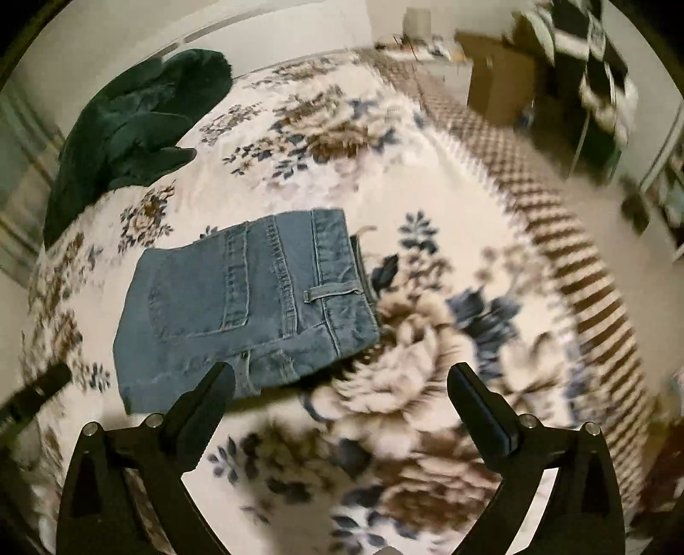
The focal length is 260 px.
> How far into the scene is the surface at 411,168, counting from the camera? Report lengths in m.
Approx. 0.552 m.
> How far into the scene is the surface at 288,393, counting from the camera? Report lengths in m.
Approx. 0.408 m.
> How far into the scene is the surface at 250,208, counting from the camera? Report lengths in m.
Approx. 0.581 m.
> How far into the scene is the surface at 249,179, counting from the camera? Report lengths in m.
Approx. 0.632 m.
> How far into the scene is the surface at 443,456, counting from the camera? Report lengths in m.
Approx. 0.324 m.
